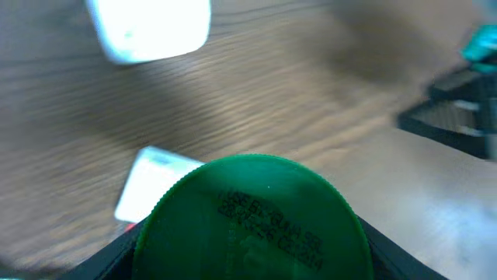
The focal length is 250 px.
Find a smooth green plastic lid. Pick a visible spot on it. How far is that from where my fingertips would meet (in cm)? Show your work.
Where the fingertips would meet: at (247, 229), depth ≈ 9.5 cm
Smooth green plastic lid: at (252, 220), depth ≈ 7.4 cm
Ahead = object depth - fingertip depth = 7.4 - 9.5 = -2.1 cm
Right of the fingertips ≈ 0.2 cm
Down from the fingertips ≈ -1.0 cm
Straight-line distance = √(ahead² + right² + down²) = √((-2.1)² + 0.2² + (-1.0)²) = 2.3 cm
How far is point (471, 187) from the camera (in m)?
0.375
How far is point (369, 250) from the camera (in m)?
0.067
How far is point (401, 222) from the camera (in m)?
0.315
